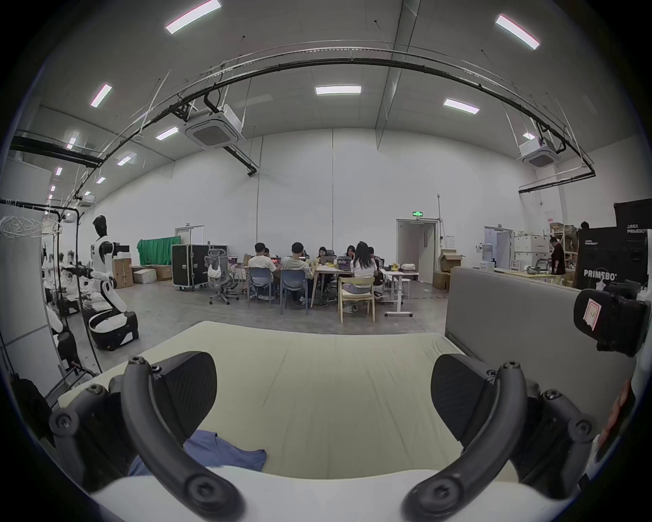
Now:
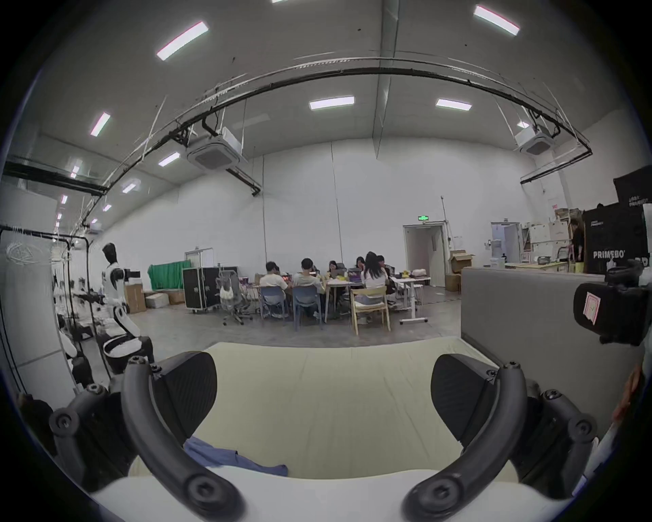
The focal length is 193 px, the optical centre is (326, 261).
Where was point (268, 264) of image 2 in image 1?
[257, 245]
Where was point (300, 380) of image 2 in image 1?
[283, 365]
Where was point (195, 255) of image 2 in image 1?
[185, 231]
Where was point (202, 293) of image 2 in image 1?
[190, 271]
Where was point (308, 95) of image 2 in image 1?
[315, 79]
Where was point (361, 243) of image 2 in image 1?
[352, 233]
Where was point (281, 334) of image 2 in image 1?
[266, 317]
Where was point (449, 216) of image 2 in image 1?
[443, 215]
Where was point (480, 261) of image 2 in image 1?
[470, 262]
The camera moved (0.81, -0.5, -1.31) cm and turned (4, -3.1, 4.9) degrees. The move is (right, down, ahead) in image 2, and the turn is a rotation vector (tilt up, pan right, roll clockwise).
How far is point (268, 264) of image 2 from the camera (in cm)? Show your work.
Match in image 1: (257, 245)
Lens distortion: small
Without the rotation = (257, 245) rotated by (-4, 3.1, -4.9) degrees = (268, 264)
Parallax in x = 268 - 268 = 0 px, too small to triangulate
Depth: about 365.0 cm
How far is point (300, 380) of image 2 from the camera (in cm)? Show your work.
Match in image 1: (283, 365)
Lens distortion: too large to triangulate
Depth: about 91.3 cm
